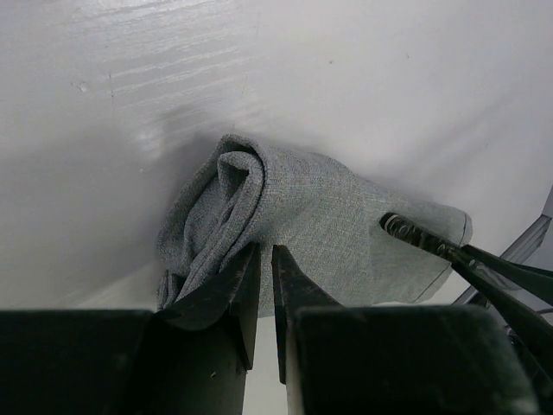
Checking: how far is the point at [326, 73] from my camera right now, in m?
About 0.165 m.
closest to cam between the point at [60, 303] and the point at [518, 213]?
The point at [60, 303].
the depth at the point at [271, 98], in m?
About 0.151 m.
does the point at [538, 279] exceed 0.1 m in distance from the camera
Yes.
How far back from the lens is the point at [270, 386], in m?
About 0.256 m.
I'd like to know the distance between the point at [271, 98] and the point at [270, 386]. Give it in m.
About 0.211 m.
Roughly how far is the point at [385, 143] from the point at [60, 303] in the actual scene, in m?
About 0.195 m.
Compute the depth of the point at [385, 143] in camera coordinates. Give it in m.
About 0.219 m.
